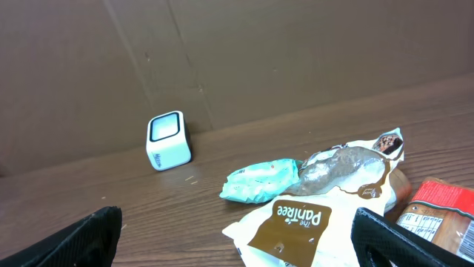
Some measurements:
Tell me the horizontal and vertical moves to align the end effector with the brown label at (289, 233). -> 5.2 cm to the right, then 11.4 cm down
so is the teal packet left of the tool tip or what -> No
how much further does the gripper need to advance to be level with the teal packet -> Approximately 23.2 cm
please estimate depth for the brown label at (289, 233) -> Approximately 23.1 cm
